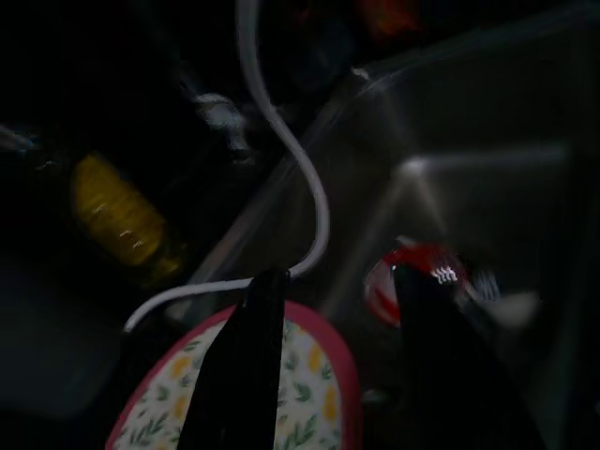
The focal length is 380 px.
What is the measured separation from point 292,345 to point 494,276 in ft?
1.145

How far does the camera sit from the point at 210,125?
560 millimetres

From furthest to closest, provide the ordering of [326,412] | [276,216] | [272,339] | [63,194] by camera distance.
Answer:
[276,216], [63,194], [326,412], [272,339]

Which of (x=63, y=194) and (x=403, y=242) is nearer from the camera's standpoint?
(x=63, y=194)

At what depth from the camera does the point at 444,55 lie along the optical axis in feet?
1.798

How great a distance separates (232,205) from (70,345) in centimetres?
23.9

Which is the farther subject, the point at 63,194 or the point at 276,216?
the point at 276,216

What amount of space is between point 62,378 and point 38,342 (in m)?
0.043

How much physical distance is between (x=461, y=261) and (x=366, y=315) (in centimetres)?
14.5

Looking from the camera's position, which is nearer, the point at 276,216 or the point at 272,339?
the point at 272,339

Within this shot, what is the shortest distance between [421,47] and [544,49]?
0.171 metres

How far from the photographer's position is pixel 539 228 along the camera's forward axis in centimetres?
49.7

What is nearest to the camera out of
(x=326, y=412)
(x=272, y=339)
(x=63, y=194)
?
(x=272, y=339)

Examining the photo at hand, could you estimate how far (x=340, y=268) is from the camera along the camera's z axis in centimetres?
57.4

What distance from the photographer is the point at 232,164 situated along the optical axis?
57.4 centimetres

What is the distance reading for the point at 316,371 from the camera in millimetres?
221

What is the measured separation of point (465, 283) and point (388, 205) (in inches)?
8.38

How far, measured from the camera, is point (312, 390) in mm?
214

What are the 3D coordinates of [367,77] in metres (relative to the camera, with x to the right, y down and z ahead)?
(0.103, -0.241, 0.628)

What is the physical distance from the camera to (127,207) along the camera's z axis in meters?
0.443

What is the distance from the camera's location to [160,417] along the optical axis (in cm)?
27.9

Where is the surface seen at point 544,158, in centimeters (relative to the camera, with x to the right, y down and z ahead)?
(35.4, -9.6, 56.3)

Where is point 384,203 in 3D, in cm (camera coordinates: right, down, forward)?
(13.4, -3.3, 63.8)
